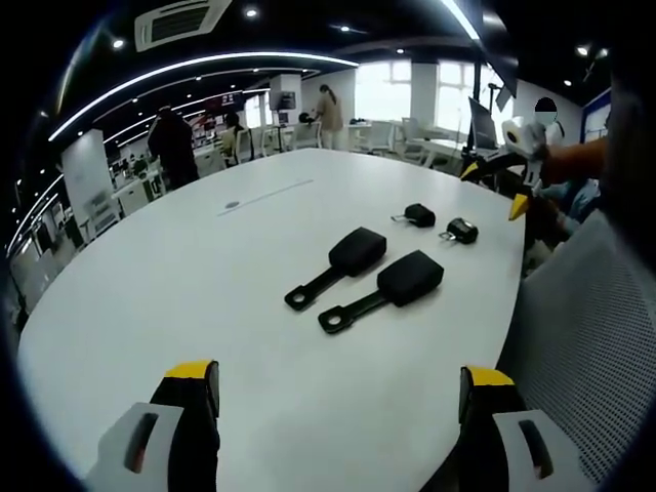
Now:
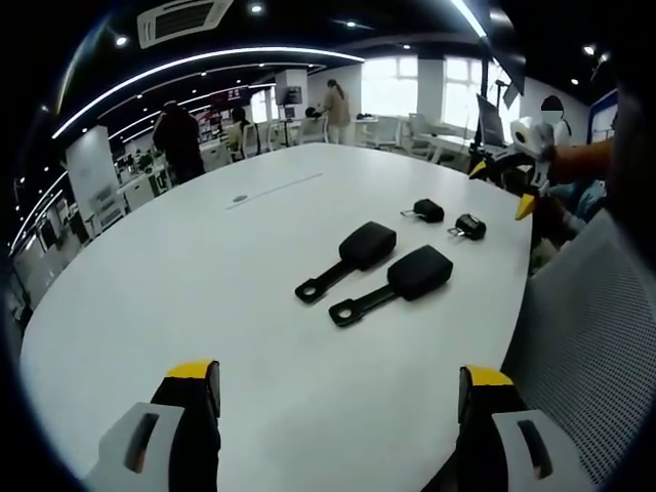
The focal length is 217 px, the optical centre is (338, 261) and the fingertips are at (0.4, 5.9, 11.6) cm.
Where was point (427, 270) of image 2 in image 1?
[417, 276]
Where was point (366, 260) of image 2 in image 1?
[356, 266]
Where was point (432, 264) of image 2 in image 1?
[422, 270]
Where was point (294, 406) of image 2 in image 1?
[286, 410]
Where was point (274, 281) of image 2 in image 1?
[264, 288]
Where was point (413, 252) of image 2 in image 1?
[403, 258]
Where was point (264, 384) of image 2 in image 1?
[257, 388]
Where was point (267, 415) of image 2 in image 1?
[260, 418]
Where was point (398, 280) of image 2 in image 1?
[388, 286]
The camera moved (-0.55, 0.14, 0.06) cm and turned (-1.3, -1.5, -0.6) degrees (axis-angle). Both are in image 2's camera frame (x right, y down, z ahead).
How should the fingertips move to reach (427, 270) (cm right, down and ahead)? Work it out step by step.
In image 1: (417, 276)
Lens distortion: small
With the camera's turn undone = (417, 276) rotated by (1.3, 1.5, 0.6) degrees = (423, 272)
Shift in x = 423 − 427 = -4 px, too small to triangulate
Depth ≈ 23.5 cm
Right of the camera ≈ 10.2 cm
Down from the camera ≈ 1.1 cm
From the fingertips = (right, down, depth) − fingertips = (10.2, 1.1, 23.5) − (0.4, 5.9, 11.6) = (9.8, -4.8, 11.9) cm
Would the fingertips close on that exact spot? no
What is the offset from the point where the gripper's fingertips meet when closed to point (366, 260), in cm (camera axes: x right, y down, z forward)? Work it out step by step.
In image 1: (356, 266)
Lens distortion: small
With the camera's turn undone = (356, 266) rotated by (1.3, 1.5, 0.6) degrees = (362, 261)
Shift in x = 362 − 366 = -4 px, too small to triangulate
Depth ≈ 27.1 cm
Right of the camera = (x − centre x) × depth ÷ focal length = (366 − 338) × 27.1 ÷ 217 = 3.5 cm
Down from the camera = (y − centre y) × depth ÷ focal length = (260 − 261) × 27.1 ÷ 217 = -0.1 cm
From the fingertips = (right, down, depth) − fingertips = (3.5, -0.1, 27.1) − (0.4, 5.9, 11.6) = (3.1, -6.0, 15.5) cm
Would the fingertips close on that exact spot? no
